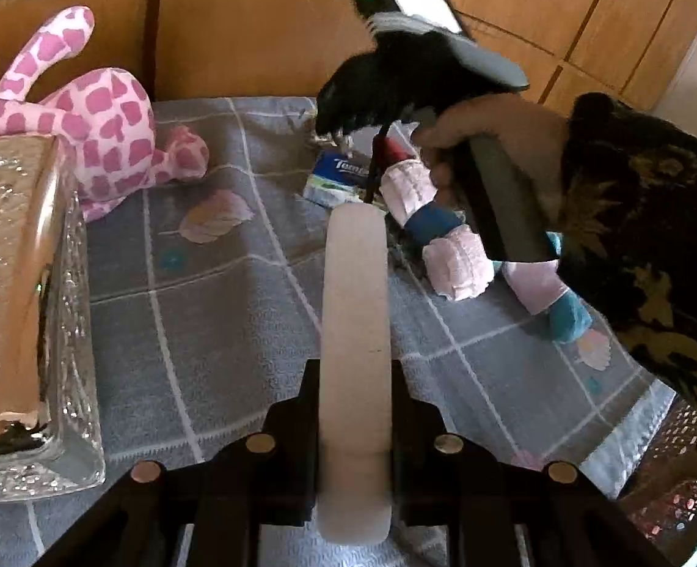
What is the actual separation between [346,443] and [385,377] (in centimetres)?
2.0

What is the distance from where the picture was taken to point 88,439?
11.9 centimetres

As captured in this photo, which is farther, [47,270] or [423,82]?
[423,82]

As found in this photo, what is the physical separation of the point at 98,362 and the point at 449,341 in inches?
9.39

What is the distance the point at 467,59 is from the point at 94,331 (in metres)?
0.26

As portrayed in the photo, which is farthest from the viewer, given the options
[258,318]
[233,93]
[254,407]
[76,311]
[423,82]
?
[233,93]

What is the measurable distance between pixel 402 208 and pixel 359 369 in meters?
0.22

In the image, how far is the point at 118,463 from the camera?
0.501 ft

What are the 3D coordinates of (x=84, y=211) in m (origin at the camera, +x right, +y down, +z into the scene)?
(-0.191, -0.051, 0.219)

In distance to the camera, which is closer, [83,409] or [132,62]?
[83,409]

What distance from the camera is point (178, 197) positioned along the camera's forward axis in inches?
10.97

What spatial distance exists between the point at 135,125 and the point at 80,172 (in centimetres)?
4.5

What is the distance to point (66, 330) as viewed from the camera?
11.9 cm

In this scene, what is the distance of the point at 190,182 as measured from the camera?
293 mm

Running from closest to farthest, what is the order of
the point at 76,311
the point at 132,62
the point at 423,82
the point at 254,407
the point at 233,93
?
the point at 76,311 → the point at 423,82 → the point at 254,407 → the point at 132,62 → the point at 233,93

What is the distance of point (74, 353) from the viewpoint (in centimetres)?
12.6

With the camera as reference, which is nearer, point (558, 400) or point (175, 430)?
point (175, 430)

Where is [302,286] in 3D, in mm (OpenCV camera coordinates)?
(-32, 2, 262)

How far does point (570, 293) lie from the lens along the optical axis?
27.6 cm

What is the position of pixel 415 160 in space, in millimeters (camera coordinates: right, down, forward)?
(57, -105, 306)

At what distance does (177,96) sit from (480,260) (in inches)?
15.80

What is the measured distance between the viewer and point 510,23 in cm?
48.9

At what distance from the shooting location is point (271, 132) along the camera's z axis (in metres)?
0.37
